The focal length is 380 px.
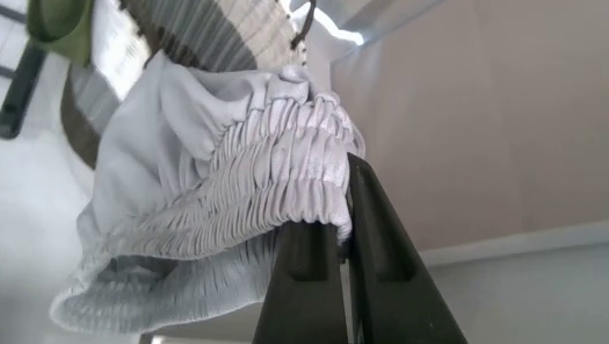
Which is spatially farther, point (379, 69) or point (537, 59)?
point (379, 69)

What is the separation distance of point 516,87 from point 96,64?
35.93 inches

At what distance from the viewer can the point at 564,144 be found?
2.659 feet

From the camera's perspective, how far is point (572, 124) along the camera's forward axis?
2.658ft

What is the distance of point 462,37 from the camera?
107.5cm

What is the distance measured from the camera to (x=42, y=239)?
2.423ft

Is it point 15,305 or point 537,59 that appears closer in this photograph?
point 15,305

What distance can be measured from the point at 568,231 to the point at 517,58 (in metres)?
0.444

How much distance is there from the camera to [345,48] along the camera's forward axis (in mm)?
1541

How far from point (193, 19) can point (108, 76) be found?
1.058 feet

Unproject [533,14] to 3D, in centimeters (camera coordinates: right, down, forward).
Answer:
(57.8, -39.7, 94.0)

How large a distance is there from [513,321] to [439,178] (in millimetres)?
378

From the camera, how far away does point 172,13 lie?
0.815 metres

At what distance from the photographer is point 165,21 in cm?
83.1

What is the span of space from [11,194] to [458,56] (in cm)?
113.9

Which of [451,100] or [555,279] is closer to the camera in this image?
[555,279]

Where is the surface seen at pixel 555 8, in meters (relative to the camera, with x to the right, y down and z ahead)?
(0.610, -0.397, 0.903)

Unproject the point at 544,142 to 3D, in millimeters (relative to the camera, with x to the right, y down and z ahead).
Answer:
(543, -67, 841)

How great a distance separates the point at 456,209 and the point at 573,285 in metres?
0.286

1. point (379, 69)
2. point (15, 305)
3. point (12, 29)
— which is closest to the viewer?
point (15, 305)

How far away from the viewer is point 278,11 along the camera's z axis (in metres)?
0.681

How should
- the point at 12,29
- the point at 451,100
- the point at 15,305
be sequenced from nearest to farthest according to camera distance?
the point at 15,305, the point at 12,29, the point at 451,100

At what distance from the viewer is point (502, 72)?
37.70 inches
